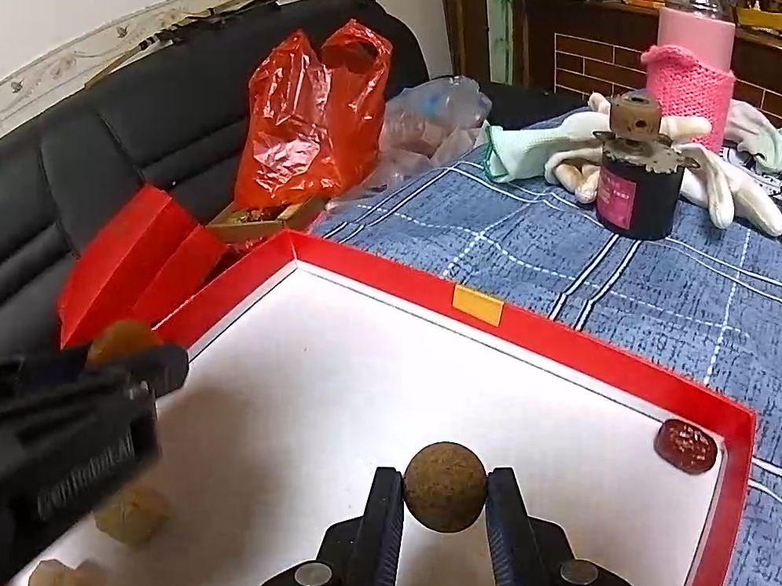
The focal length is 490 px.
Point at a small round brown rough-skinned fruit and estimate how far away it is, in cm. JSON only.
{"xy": [446, 497], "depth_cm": 10.9}
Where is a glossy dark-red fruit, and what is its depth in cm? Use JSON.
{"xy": [688, 444], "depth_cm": 17.7}
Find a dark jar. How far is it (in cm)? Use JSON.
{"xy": [636, 195], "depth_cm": 27.5}
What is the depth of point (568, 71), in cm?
111.2
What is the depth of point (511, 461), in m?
0.188
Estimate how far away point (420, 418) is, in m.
0.204
